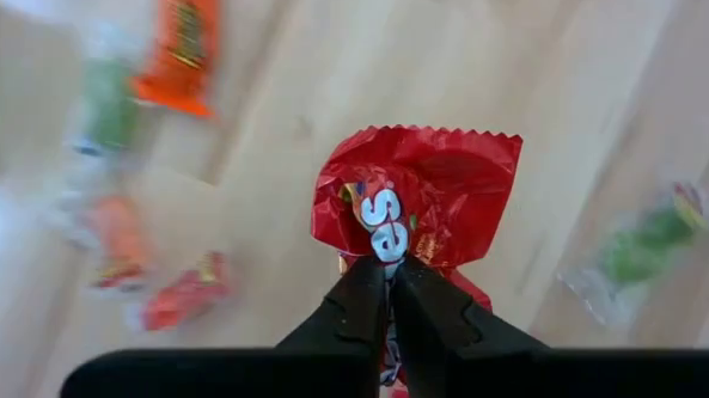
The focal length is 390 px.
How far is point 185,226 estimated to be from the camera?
0.207 meters

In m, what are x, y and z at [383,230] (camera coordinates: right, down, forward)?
(0.008, 0.008, 0.103)

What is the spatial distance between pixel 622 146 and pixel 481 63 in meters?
0.080

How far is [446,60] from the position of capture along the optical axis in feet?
0.647

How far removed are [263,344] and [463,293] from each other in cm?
15.4

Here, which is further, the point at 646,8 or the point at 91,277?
the point at 91,277

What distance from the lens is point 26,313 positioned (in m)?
0.215

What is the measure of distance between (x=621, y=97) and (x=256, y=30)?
189 mm

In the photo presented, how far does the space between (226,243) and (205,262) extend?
0.016m

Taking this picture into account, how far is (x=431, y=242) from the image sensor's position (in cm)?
11.1

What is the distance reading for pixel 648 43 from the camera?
7.43 inches

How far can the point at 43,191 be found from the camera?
0.215 metres

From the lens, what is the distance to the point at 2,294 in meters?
0.216

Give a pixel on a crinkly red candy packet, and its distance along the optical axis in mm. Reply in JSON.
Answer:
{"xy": [415, 196], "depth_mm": 109}

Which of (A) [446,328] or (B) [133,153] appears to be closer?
(A) [446,328]

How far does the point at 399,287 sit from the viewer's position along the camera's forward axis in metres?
0.086

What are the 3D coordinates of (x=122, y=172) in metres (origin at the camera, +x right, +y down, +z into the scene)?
(-0.127, -0.014, 0.210)

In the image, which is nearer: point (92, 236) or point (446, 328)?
point (446, 328)
